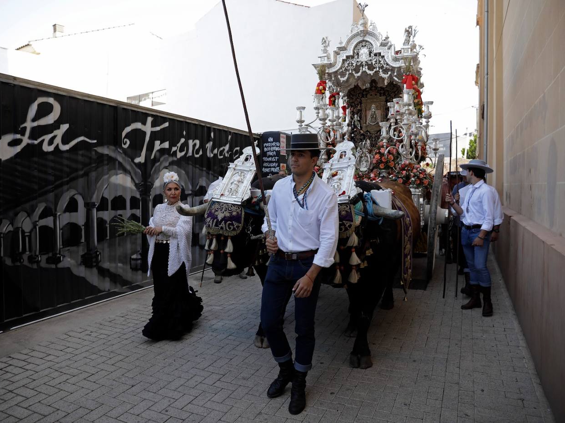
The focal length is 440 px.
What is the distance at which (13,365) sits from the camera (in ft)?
13.0

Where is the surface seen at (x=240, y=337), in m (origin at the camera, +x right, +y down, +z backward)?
(-0.46, 1.36, -4.70)

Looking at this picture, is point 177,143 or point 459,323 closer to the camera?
point 459,323

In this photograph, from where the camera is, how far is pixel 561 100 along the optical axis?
11.3 ft

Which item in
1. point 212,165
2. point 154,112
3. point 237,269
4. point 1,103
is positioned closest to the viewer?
point 237,269

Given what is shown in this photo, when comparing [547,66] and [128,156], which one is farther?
[128,156]

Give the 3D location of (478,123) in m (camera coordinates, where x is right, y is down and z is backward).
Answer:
(8.70, -3.89, -19.57)

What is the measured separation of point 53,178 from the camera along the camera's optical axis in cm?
536

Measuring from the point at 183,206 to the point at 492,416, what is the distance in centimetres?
306

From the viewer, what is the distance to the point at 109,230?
6218 mm

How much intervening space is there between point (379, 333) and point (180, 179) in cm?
445

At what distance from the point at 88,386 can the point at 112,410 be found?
51 centimetres

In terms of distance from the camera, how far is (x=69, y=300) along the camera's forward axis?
5.58m

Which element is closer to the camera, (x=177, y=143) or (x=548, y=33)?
(x=548, y=33)

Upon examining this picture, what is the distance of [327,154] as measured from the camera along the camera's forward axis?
29.1ft

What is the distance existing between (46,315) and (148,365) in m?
2.09

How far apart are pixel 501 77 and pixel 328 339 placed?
734 centimetres

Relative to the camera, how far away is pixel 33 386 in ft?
11.6

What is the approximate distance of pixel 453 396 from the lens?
132 inches

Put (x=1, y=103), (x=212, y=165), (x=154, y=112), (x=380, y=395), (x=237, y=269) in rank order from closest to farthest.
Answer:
(x=380, y=395) < (x=237, y=269) < (x=1, y=103) < (x=154, y=112) < (x=212, y=165)

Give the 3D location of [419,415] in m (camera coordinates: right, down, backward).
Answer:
(0.97, 1.44, -3.10)

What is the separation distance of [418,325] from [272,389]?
7.78ft

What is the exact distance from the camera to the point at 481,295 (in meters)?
6.44
